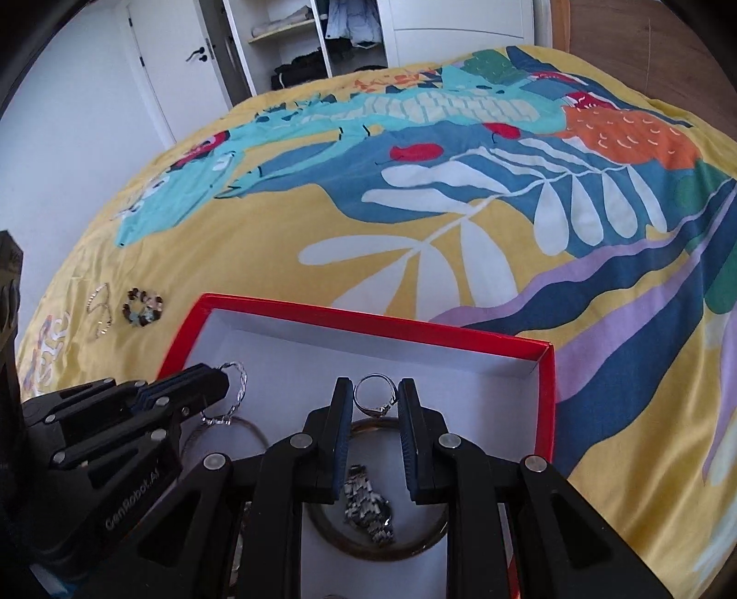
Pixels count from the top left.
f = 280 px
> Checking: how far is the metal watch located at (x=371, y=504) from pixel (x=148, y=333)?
9.7 inches
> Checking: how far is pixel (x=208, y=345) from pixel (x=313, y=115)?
19.9 inches
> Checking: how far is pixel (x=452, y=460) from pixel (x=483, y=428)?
2.6 inches
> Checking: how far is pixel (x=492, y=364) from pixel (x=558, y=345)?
2.0 inches
